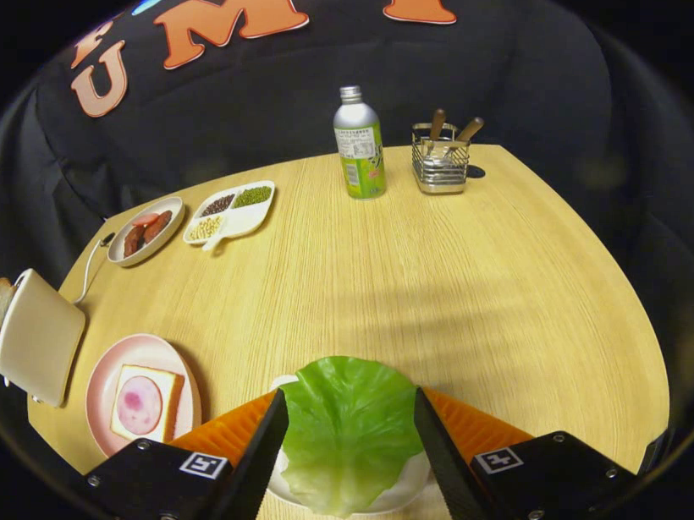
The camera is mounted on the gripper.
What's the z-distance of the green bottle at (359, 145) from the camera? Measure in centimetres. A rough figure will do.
34 centimetres
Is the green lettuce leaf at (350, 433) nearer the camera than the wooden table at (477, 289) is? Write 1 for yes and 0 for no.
1
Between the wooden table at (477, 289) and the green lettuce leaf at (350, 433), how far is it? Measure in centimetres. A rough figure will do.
20 centimetres
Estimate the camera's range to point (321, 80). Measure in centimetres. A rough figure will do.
50 centimetres
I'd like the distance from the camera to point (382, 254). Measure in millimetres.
322 millimetres
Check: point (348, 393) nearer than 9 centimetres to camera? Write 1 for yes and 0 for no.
0
